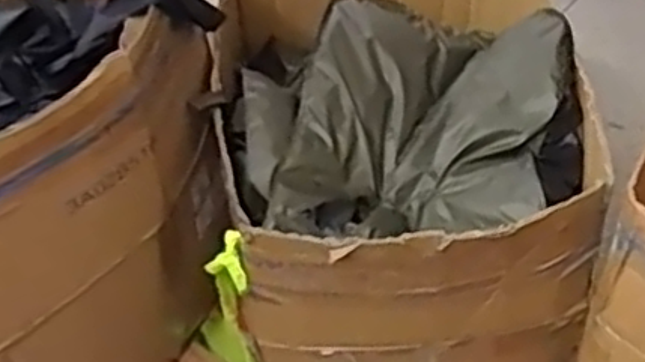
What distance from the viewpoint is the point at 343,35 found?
1216 millimetres

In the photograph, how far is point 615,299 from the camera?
0.978 metres

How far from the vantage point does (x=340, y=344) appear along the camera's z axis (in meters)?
1.124

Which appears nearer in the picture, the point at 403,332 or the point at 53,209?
the point at 53,209

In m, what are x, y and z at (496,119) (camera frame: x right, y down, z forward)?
(0.221, -0.078, 1.117)

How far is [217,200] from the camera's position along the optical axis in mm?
1247

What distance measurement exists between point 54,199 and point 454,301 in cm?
45.7

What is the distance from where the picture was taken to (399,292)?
1.036 metres

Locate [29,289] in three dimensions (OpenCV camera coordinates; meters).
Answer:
(-0.290, 0.110, 0.945)

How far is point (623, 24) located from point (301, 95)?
113.3 cm

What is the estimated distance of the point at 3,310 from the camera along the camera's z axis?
932mm

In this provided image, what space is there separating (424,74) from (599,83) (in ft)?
2.534

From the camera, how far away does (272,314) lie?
1.093 m

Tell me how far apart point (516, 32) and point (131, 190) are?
1.831 ft

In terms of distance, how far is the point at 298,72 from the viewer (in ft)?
3.911

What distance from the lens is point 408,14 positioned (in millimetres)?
1271

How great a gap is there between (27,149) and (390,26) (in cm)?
55.8

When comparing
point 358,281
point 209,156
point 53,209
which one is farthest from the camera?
point 209,156

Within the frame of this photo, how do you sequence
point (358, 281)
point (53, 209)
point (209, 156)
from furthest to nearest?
point (209, 156) → point (358, 281) → point (53, 209)

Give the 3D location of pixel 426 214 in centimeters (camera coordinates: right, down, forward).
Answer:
(13.2, 4.2, 112.7)

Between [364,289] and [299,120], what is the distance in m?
0.225

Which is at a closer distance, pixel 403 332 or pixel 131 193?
pixel 131 193

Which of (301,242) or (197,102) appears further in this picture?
(197,102)
